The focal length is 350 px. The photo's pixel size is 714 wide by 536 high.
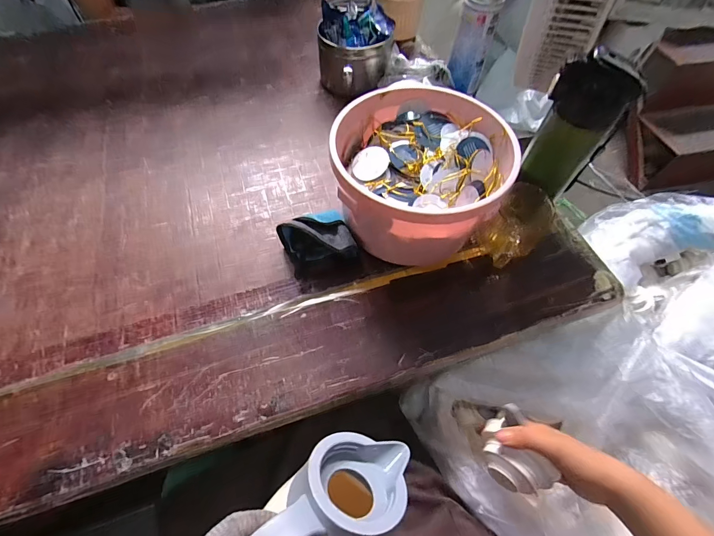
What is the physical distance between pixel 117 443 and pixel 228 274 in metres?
0.22

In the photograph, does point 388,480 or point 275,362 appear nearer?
point 388,480

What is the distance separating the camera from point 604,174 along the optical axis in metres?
1.67

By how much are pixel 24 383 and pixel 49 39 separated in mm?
778

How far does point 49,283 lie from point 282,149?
0.38 meters

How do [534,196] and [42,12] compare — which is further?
[42,12]

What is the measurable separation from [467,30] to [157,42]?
0.64m

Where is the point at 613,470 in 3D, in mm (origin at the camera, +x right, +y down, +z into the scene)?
(246, 194, 335)

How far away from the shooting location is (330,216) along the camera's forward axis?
19.40 inches

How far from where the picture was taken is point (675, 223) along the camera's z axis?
907mm

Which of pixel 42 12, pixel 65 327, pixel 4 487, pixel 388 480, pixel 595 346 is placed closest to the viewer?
pixel 388 480

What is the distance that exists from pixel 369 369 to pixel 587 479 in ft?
0.79

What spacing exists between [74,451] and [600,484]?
1.732 ft

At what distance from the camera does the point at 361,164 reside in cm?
45.4

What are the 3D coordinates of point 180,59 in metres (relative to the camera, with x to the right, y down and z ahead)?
(-0.369, -0.434, 0.728)

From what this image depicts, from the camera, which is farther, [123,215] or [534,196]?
[123,215]

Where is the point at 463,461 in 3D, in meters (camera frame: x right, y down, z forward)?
(0.137, 0.250, 0.451)

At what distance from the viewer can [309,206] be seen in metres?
0.54

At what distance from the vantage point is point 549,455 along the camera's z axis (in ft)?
1.18

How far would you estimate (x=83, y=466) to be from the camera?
355 millimetres

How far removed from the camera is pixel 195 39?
0.77 m

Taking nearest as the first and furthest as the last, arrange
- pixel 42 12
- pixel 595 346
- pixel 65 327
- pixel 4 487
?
pixel 4 487
pixel 65 327
pixel 595 346
pixel 42 12

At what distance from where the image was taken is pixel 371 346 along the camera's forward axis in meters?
0.43
